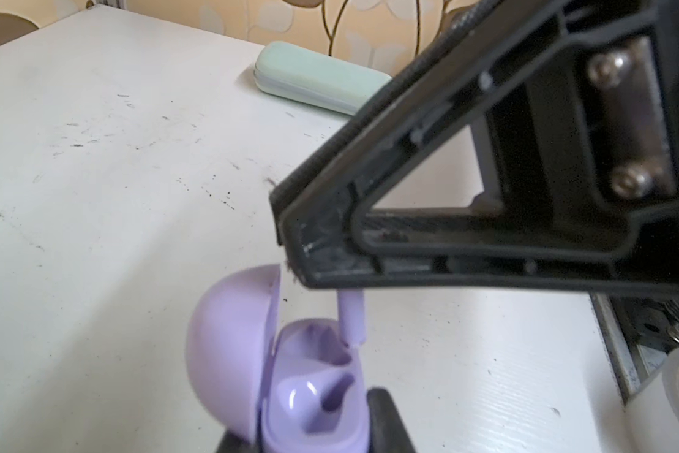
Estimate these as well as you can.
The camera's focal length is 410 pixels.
To put the lilac charging case at (x=287, y=392) at the lid, which way in the frame must it move? Select up or down.
(A) down
(B) up
-> (B)
Is the lid too wide for a 4 cm grip?
(A) Yes
(B) No
-> (B)
